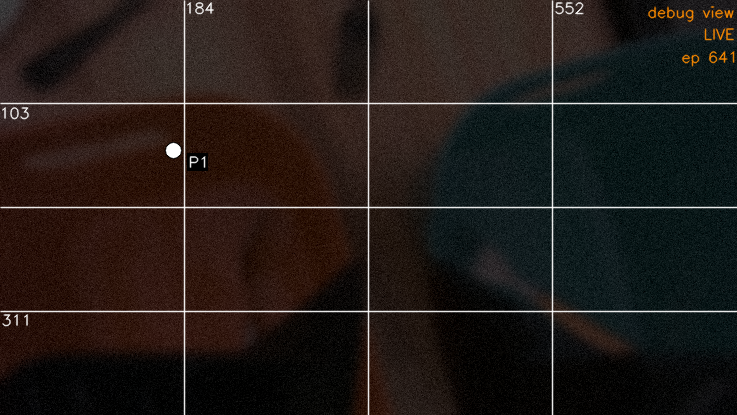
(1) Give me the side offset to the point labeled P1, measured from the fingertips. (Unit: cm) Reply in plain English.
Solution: Roughly 10.9 cm left for the point labeled P1.
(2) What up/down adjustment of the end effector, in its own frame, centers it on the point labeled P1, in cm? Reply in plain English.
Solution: Should be 1.7 cm up.
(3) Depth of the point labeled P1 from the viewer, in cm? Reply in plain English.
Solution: 19.0 cm from the camera.
